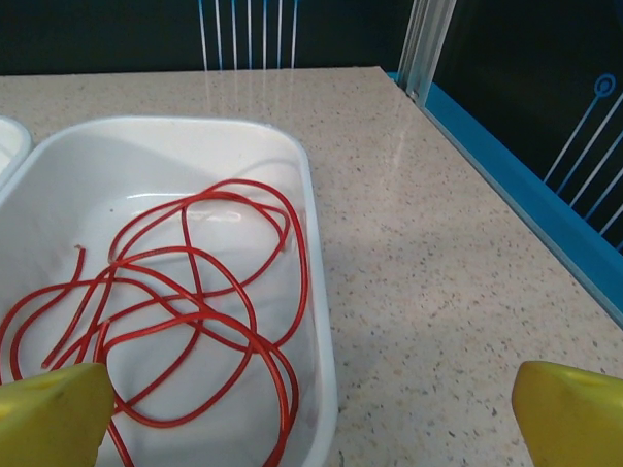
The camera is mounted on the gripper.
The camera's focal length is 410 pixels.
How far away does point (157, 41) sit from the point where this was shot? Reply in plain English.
It's 46.1 cm away.
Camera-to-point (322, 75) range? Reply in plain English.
Looks like 50.8 cm.
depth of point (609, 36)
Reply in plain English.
About 31.7 cm from the camera.
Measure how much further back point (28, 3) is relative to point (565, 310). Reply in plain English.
14.0 cm, approximately.
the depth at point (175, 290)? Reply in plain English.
Roughly 22.8 cm.
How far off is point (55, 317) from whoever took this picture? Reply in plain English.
That's 22.2 cm.
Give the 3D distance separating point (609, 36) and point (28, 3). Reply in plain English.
approx 53.6 cm
